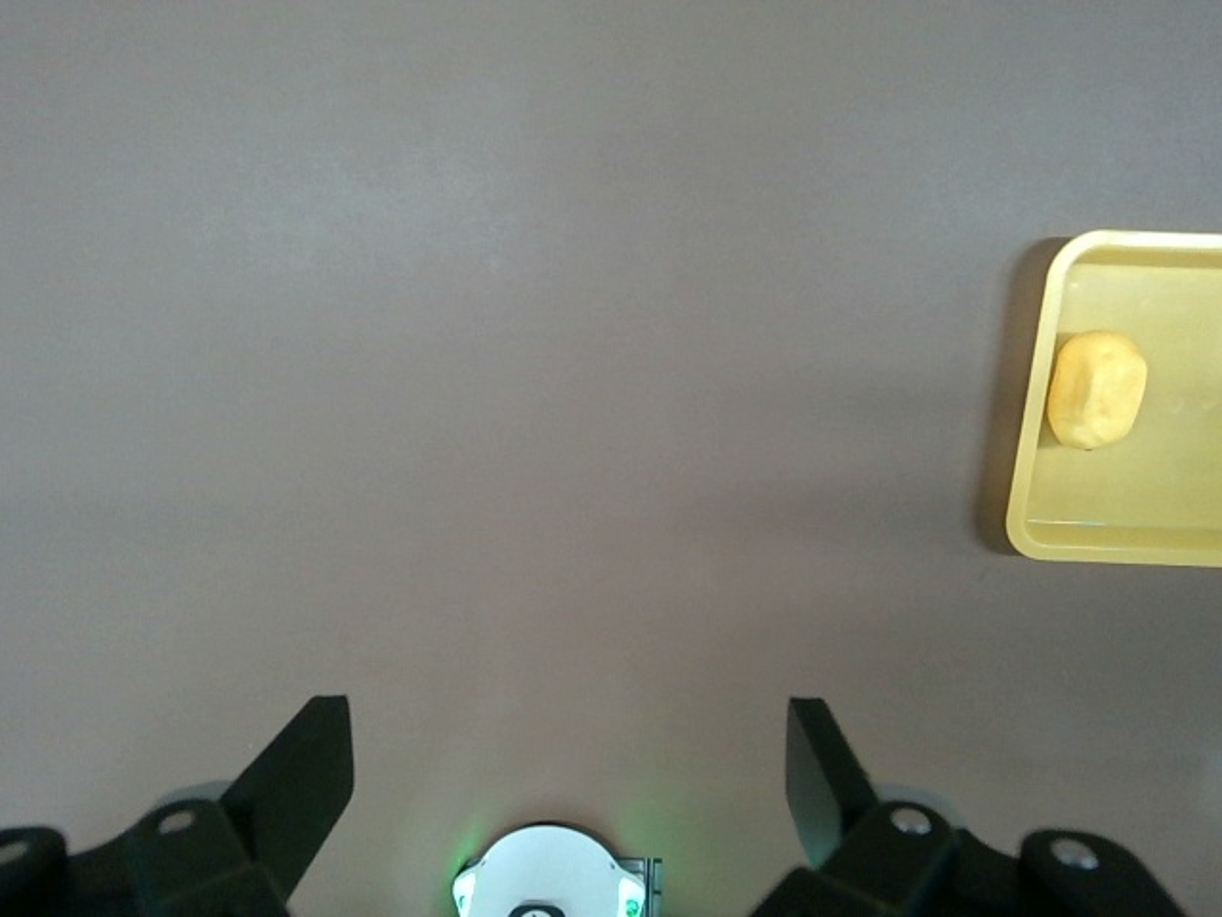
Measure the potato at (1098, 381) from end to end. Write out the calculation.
Physical span ≈ 8.9 cm
Edges: (1084, 447), (1110, 332)
Span in pixels = √((1110 − 1084)² + (447 − 332)²) = 118 px
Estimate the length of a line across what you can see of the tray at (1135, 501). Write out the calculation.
Physical span ≈ 25.8 cm
Edges: (1114, 232), (1114, 560)
Span in pixels = 560 − 232 = 328 px
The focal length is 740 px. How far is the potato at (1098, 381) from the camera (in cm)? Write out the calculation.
Distance from the camera = focal length × physical span / span in pixels = 740 × 8.9 / 118 = 55.8 cm
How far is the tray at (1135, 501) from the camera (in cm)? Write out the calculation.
Distance from the camera = focal length × physical span / span in pixels = 740 × 25.8 / 328 = 58.2 cm
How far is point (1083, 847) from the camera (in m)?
0.095
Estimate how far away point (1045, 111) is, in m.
0.542
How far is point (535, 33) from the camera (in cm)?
54.2
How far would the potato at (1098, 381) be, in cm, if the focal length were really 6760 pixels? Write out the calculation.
Distance from the camera = focal length × physical span / span in pixels = 6760 × 8.9 / 118 = 509.9 cm
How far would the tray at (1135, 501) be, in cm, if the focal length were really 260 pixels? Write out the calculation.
Distance from the camera = focal length × physical span / span in pixels = 260 × 25.8 / 328 = 20.5 cm
